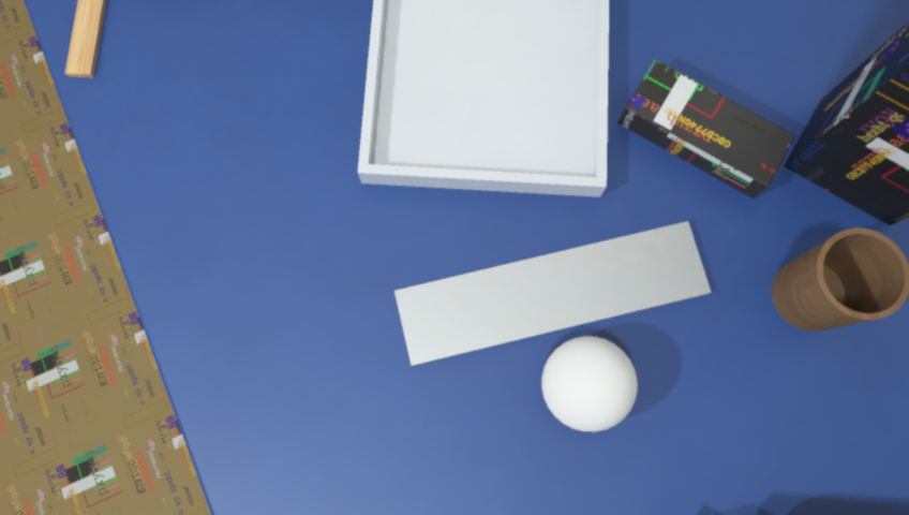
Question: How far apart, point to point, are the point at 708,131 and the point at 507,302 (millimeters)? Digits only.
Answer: 121

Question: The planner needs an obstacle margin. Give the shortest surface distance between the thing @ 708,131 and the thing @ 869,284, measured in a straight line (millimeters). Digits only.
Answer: 33

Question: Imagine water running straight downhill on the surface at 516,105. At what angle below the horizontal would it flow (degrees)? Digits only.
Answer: 0

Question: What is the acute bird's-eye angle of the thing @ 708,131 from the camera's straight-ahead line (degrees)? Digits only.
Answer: 59

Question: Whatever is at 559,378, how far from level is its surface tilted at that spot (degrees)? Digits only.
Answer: 49

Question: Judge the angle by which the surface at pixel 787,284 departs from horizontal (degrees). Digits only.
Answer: 88

